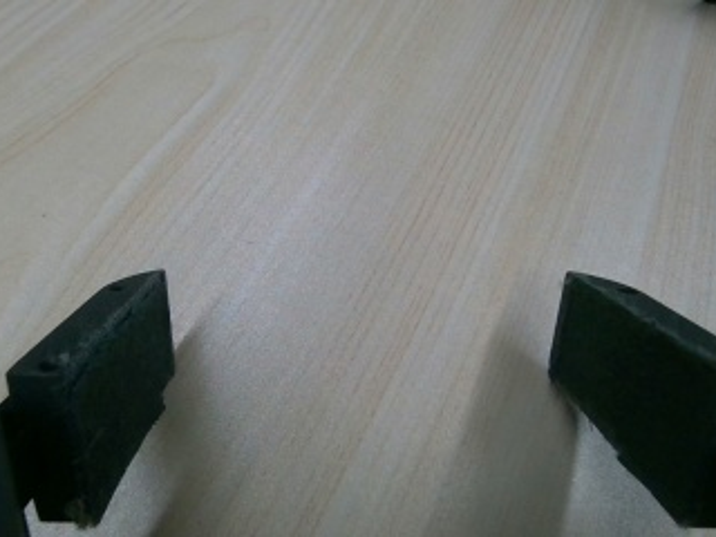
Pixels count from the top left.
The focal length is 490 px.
- Check whether the spot at pixel (238, 468) lies at a greater depth than the spot at pixel (12, 215).
= No
- Guess how far the spot at pixel (90, 397) is from the lens. (in m) Digits only.
= 0.061
- Say the depth of the spot at pixel (231, 236). (in m) Digits only.
= 0.118
- Next: the spot at pixel (97, 276) or the spot at pixel (392, 74), which is closer to the camera?
= spot at pixel (97, 276)
- Please give distance of the spot at pixel (231, 236) from the spot at pixel (238, 468). (in m) Digits only.
= 0.054
